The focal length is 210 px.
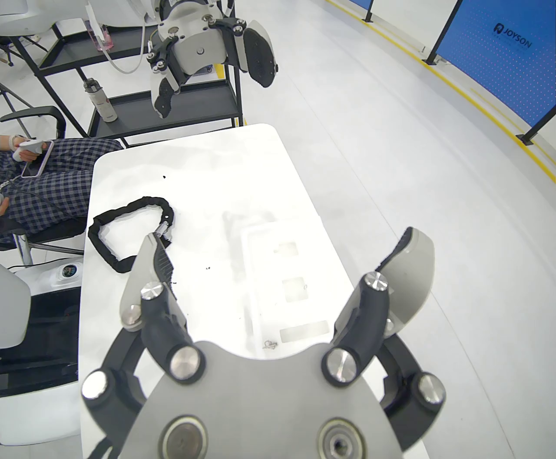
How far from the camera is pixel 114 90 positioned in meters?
1.849

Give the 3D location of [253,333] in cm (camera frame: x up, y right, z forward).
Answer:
(-23.0, -3.6, 42.5)

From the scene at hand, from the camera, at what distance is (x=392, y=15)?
251.4 cm

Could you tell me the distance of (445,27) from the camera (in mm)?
2048

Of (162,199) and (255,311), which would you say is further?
(162,199)

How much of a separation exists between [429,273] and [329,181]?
1363mm

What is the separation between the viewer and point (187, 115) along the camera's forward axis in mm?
1053

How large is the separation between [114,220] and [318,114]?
1.684 metres

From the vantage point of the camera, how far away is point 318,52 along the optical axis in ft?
7.424

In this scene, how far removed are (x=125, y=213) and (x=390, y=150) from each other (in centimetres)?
171.5

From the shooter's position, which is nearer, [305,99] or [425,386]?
[425,386]

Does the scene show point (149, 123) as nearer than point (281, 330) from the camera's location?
No

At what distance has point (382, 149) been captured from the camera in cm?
153.8

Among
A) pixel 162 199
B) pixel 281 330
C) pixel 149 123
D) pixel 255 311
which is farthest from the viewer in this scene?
pixel 149 123

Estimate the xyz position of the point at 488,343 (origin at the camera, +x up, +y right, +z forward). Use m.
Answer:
(-0.607, 1.093, 0.921)

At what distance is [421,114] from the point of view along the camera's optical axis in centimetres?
178.1

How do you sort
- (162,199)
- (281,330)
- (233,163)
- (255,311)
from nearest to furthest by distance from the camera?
(281,330)
(255,311)
(162,199)
(233,163)

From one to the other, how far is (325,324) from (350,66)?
266.8 centimetres

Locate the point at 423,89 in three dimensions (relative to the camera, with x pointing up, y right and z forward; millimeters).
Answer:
(1364, 1573, 1991)

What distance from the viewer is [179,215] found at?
548 mm

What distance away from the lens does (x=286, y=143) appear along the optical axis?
153.3cm

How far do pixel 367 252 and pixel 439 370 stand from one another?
623mm

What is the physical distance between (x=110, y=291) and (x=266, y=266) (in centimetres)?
35.6
